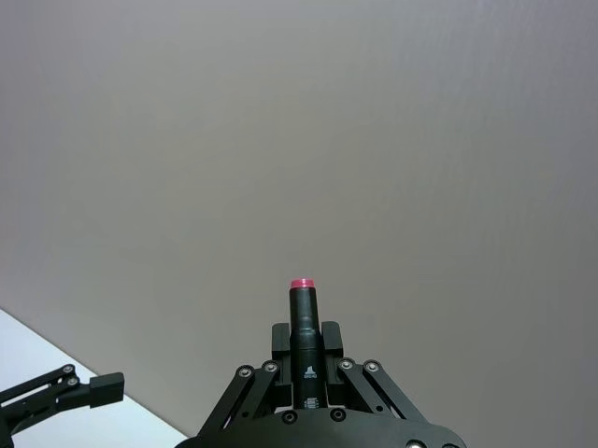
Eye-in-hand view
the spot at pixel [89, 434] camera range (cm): 39
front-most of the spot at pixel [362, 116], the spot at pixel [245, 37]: spot at pixel [362, 116]
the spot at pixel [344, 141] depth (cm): 30
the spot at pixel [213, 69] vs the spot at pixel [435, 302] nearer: spot at pixel [435, 302]
